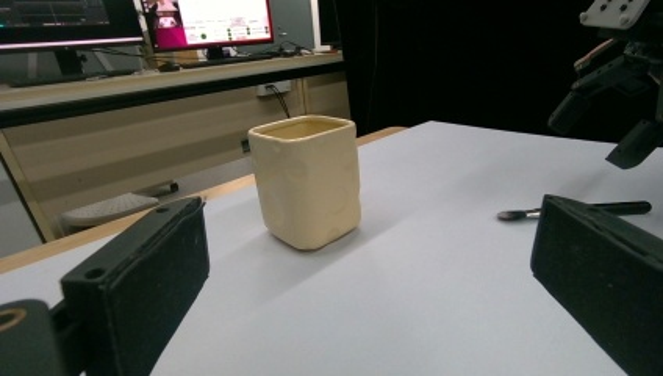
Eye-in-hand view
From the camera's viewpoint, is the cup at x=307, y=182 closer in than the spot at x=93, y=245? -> yes
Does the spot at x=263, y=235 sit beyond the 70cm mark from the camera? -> no
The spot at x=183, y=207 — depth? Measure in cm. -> 8.4cm
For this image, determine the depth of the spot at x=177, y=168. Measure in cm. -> 145.1cm
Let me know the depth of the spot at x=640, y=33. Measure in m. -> 0.287m
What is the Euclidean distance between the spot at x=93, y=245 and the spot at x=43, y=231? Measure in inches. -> 44.3in
